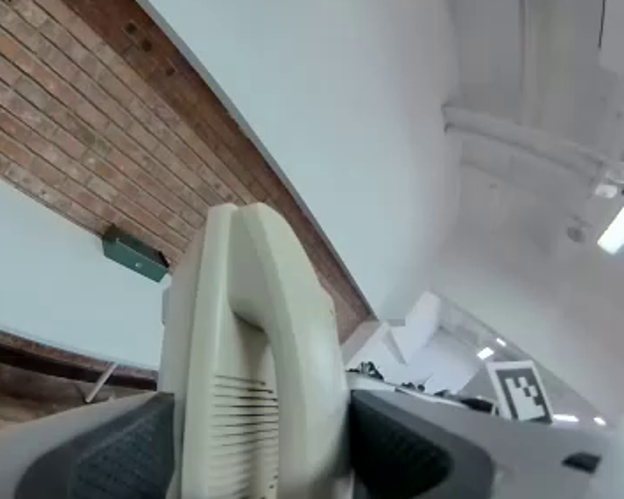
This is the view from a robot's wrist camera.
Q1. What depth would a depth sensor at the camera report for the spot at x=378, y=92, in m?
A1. 1.29 metres

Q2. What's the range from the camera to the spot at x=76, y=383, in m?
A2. 0.90 metres

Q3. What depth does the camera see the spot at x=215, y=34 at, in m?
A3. 0.67 metres

